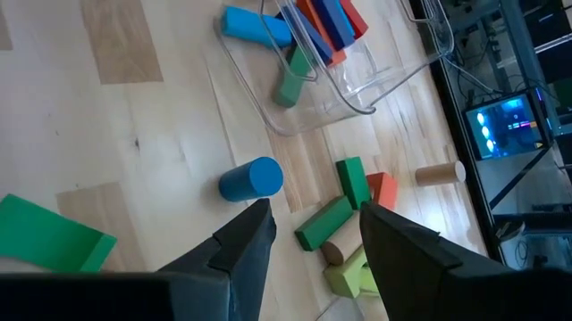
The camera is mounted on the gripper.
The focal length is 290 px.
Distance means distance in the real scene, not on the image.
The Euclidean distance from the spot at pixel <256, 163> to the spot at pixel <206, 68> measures 118mm.
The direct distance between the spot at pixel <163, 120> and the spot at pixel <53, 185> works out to 86mm.
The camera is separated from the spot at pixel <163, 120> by 237mm.
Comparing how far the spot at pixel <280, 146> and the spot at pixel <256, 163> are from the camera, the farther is the spot at pixel <280, 146>.
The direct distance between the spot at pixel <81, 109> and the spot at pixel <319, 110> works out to 233mm.
